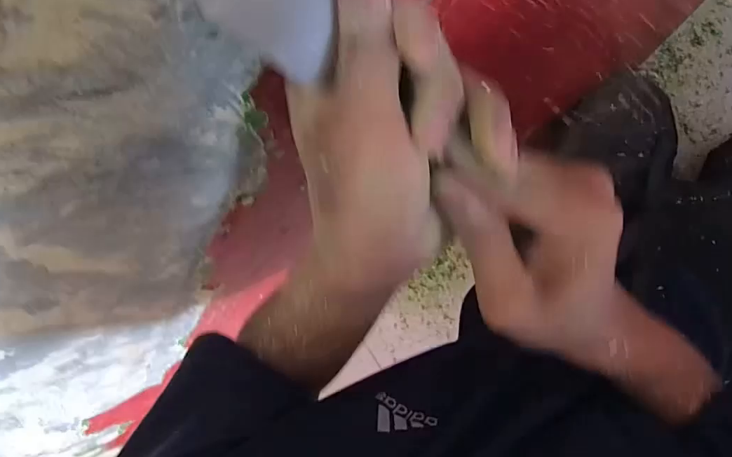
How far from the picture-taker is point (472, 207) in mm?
162

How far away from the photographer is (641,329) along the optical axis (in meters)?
0.198

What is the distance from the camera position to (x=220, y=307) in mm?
427

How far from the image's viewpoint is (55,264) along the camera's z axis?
0.186 meters

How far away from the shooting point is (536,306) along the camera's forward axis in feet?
0.532

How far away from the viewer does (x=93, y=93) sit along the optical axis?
0.412ft

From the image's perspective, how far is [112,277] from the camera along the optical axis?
0.235 metres
